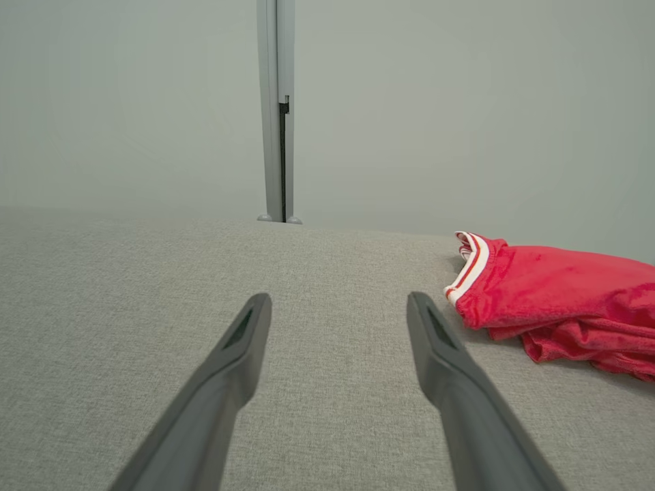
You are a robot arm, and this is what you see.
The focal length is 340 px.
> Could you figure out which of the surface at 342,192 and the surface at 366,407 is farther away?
surface at 342,192
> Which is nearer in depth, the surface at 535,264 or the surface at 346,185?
surface at 535,264
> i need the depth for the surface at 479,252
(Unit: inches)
12.7
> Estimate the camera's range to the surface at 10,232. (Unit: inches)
16.3
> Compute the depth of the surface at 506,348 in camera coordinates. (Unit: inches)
10.3
